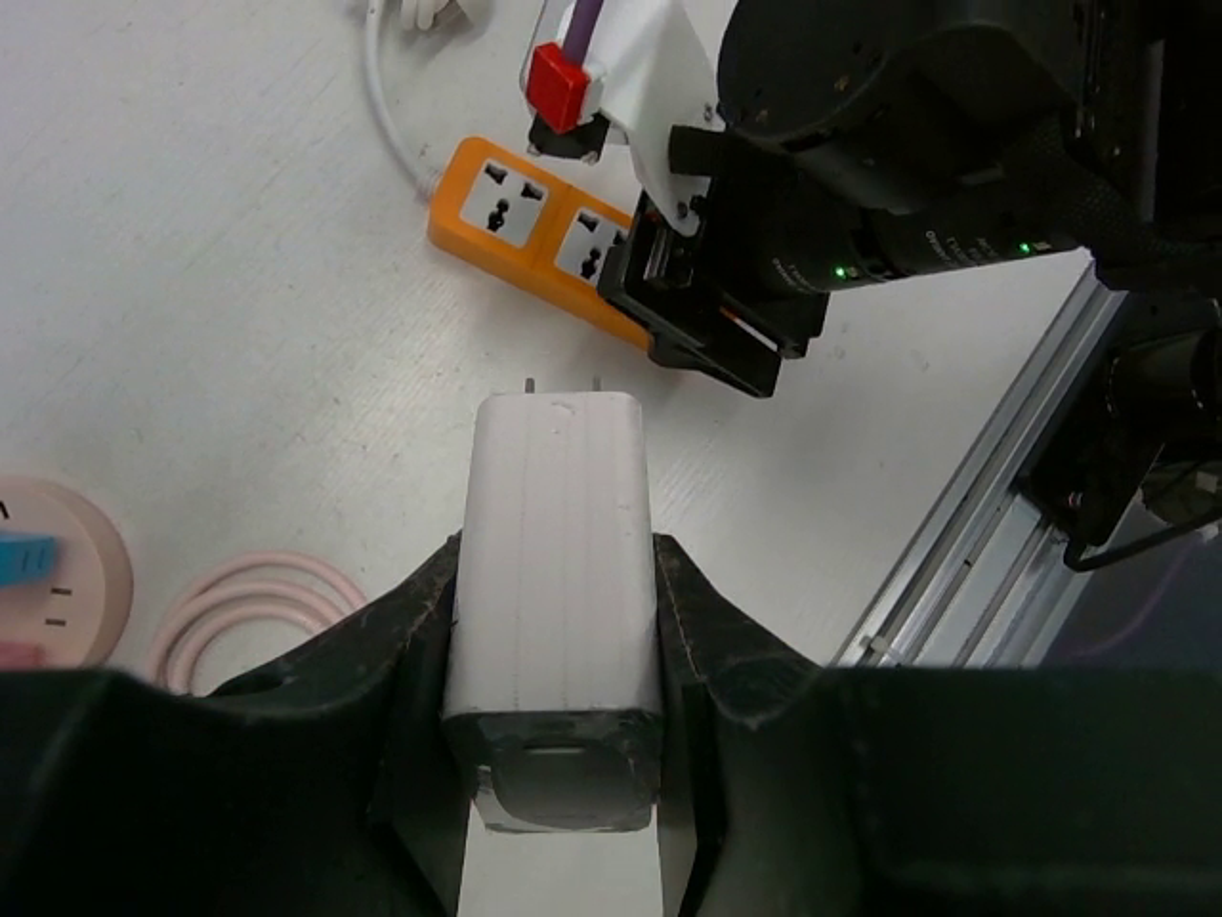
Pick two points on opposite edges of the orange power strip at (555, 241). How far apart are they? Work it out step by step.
Real size ≈ 5.4 cm
Opposite edges: (531, 291), (581, 191)
Size in pixels = √((581 − 531)² + (291 − 191)²) = 112 px
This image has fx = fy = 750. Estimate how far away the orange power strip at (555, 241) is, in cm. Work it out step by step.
Distance = focal length × real size / size in pixels = 750 × 5.4 / 112 = 36.2 cm
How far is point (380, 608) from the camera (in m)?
0.10
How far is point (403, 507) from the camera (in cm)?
36.8
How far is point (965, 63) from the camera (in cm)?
15.7
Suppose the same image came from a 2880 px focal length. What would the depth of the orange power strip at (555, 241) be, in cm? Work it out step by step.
Distance = focal length × real size / size in pixels = 2880 × 5.4 / 112 = 138.9 cm
